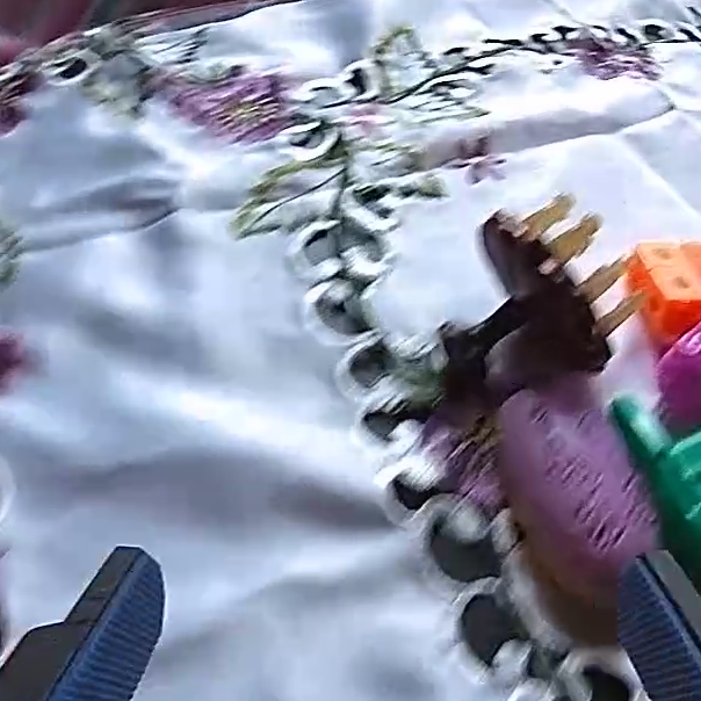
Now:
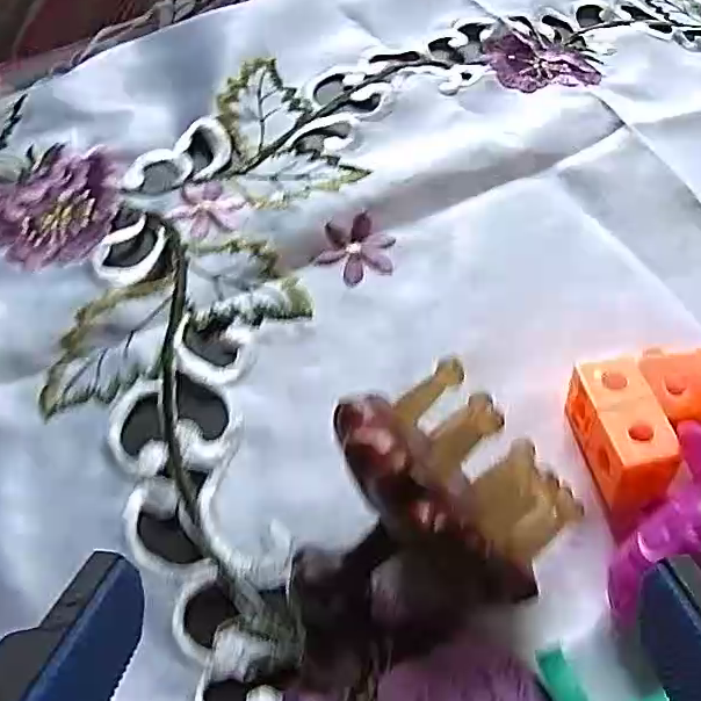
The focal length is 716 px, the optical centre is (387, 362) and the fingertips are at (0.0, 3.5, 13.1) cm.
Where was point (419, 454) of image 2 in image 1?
[545, 241]
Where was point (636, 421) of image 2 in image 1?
[679, 275]
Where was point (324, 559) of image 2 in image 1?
[465, 324]
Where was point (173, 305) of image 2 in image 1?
[342, 177]
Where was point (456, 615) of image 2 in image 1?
[551, 376]
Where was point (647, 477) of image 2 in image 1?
[684, 311]
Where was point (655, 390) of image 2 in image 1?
[692, 262]
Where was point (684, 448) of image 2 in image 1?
out of view
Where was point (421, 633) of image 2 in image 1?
[527, 387]
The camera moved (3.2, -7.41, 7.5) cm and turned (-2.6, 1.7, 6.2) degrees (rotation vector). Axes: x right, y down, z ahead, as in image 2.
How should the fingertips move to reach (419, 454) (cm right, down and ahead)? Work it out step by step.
Match in image 1: (545, 241)
Lens distortion: small
With the camera's turn undone = (545, 241) rotated by (2.6, -1.7, -6.2) degrees = (508, 193)
Parallax in y = 193 − 454 = -261 px
Pixels from centre = 193 − 362 = -169 px
Depth = (focal length × move down − pixels from centre × move ahead) / parallax = (716 × (-7.41) − (-169) × 7.5) / (-261) = (-5305.56 − (-1267.5)) / (-261) = -4038.06 / (-261) = 15.5 cm
Right of the camera = (x − centre x) × depth / focal length = (419 − 387) × 15.5 / 716 = 0.7 cm
Down from the camera = (y − centre y) × depth / focal length = (454 − 362) × 15.5 / 716 = 2.0 cm
Offset = (right, down, depth) − fingertips = (0.7, 2.0, 15.5) − (0.0, 3.5, 13.1) = (0.7, -1.5, 2.4) cm
Between the fingers? no
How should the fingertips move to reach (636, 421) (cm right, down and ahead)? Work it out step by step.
Match in image 1: (679, 275)
Lens distortion: noticeable, but triangulation still works here
With the camera's turn undone = (679, 275) rotated by (2.6, -1.7, -6.2) degrees = (644, 213)
Parallax in y = 213 − 421 = -208 px
Pixels from centre = 213 − 362 = -149 px
Depth = (focal length × move down − pixels from centre × move ahead) / parallax = (716 × (-7.41) − (-149) × 7.5) / (-208) = (-5305.56 − (-1117.5)) / (-208) = -4188.06 / (-208) = 20.1 cm
Right of the camera ≈ 7.3 cm
Down from the camera ≈ 1.8 cm
Offset = (right, down, depth) − fingertips = (7.3, 1.8, 20.1) − (0.0, 3.5, 13.1) = (7.3, -1.7, 7.0) cm
Between the fingers? no
